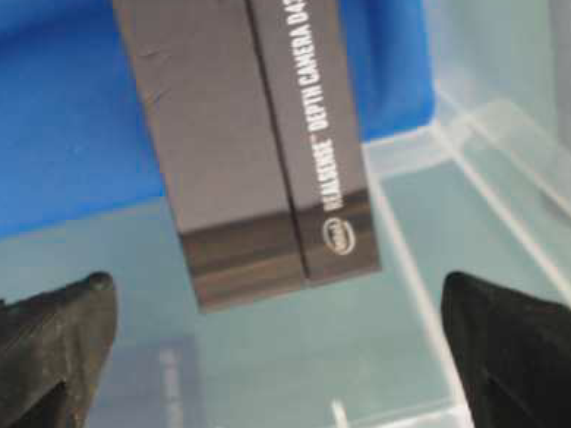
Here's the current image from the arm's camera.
Measured from the camera, the black box at x=249, y=91 is 23.1 cm away.
The segment joining point x=517, y=34 and point x=491, y=389 has a length of 15.2 cm.
In this image, the depth of point x=491, y=389 is roughly 14.2 cm.
Looking through the camera, point x=372, y=361 is about 24.4 cm away.
The camera's distance to point x=223, y=266 comes out to 25.1 cm.
